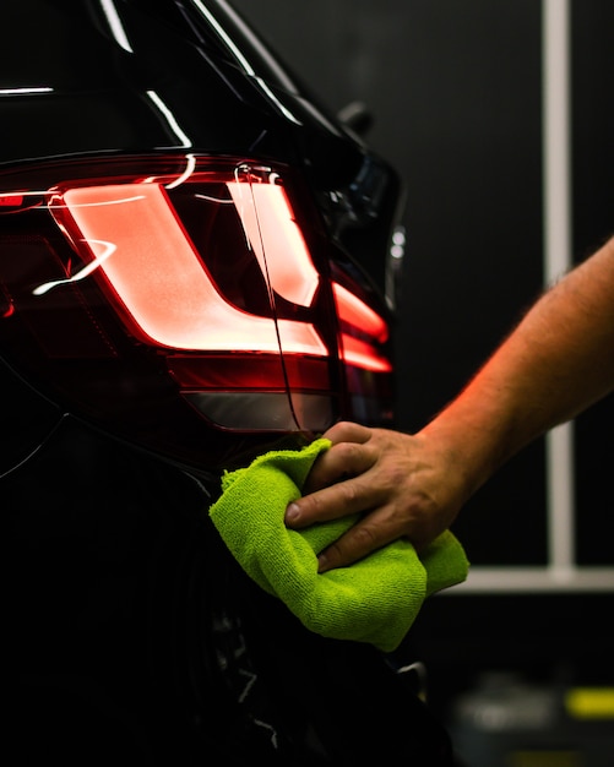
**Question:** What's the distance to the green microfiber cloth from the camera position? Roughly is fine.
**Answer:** about 1.5 m

